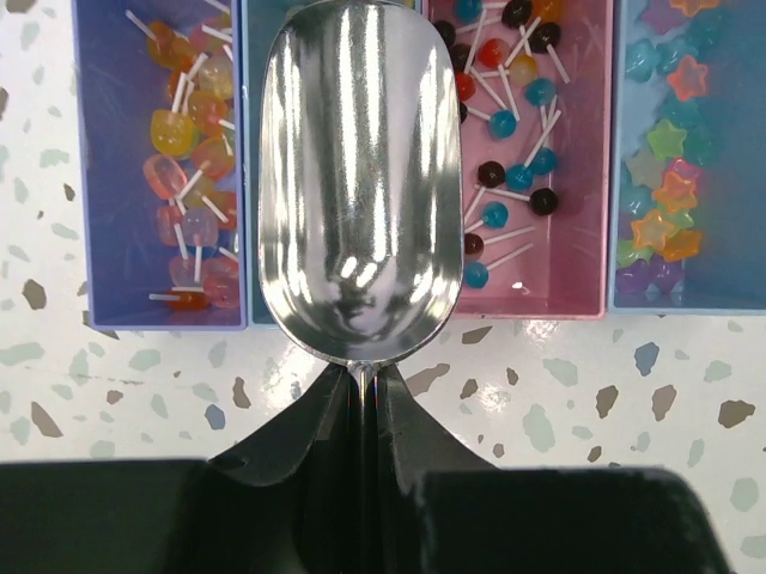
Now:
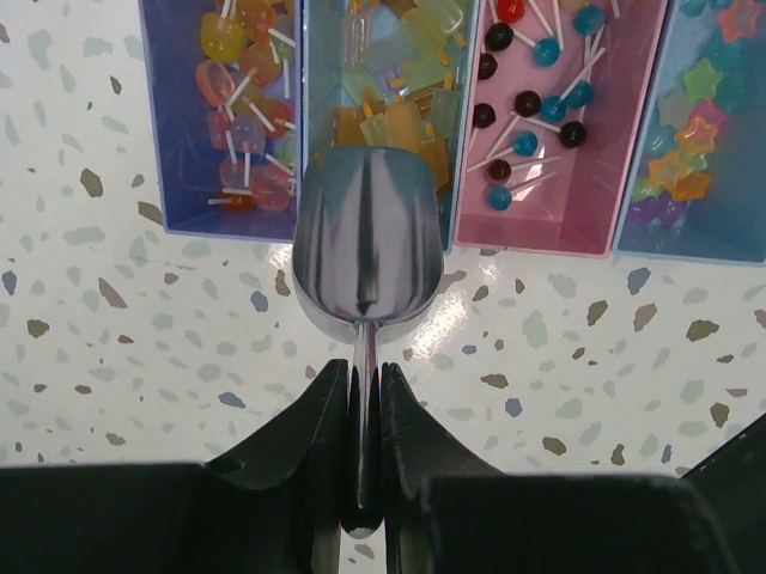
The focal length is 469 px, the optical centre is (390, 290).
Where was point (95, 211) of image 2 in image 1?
[35, 324]
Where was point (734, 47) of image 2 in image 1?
[690, 105]
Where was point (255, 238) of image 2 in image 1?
[193, 328]
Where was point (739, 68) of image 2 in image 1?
[700, 124]
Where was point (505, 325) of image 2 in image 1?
[503, 425]
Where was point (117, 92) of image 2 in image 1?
[70, 199]
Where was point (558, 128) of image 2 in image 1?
[527, 197]
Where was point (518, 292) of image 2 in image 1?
[512, 383]
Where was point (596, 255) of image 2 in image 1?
[591, 316]
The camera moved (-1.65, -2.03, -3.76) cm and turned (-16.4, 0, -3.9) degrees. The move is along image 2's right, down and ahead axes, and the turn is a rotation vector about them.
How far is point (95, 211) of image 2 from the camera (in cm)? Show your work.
Same point in image 1: (35, 324)
Lens distortion: small
Without the rotation = (35, 324) rotated by (16.4, 0, 3.9) degrees = (28, 163)
Shift in x = 28 - 95 = -67 px
Pixels from centre = 28 - 390 = -362 px
Depth = (focal length * move right - pixels from centre * move ahead) / shift = (469 * (-1.65) - (-362) * (-3.76)) / (-67) = (-773.85 - 1361.12) / (-67) = -2134.97 / (-67) = 31.9 cm
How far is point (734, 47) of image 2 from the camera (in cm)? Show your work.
Same point in image 1: (690, 105)
Lens distortion: small
Without the rotation = (690, 105) rotated by (16.4, 0, 3.9) degrees = (760, -49)
Shift in y = -49 - 47 = -96 px
Pixels from centre = -49 - 290 = -339 px
Depth = (focal length * move down - pixels from centre * move ahead) / shift = (469 * (-2.03) - (-339) * (-3.76)) / (-96) = (-952.07 - 1274.64) / (-96) = -2226.71 / (-96) = 23.2 cm
